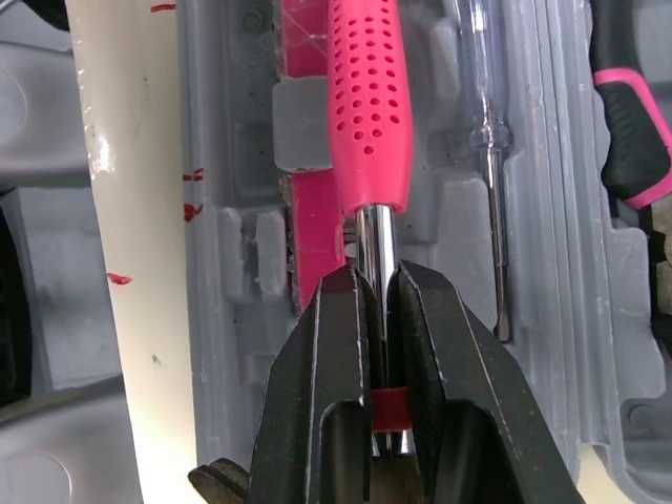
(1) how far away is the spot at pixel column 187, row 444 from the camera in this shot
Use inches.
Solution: 5.8 inches
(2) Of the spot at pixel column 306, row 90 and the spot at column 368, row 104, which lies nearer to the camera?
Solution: the spot at column 368, row 104
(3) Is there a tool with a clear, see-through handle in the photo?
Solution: Yes, a tool with a clear handle lies in the grey case.
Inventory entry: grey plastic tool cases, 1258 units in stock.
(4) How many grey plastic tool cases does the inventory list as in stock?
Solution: The inventory lists 1258 units in stock.
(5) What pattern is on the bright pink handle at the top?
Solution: Rows of small round dimples
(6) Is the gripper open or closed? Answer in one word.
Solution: Closed
